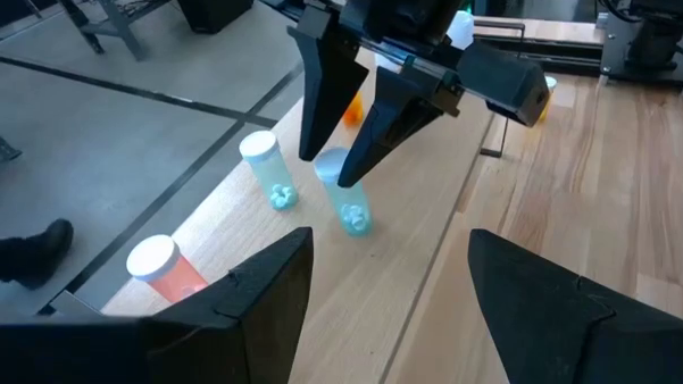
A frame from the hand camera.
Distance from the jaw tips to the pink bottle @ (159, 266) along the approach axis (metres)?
About 0.069 metres.
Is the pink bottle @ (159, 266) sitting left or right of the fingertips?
Left.
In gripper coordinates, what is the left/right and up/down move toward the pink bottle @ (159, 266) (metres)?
Left: 0.119 metres, down: 0.052 metres.
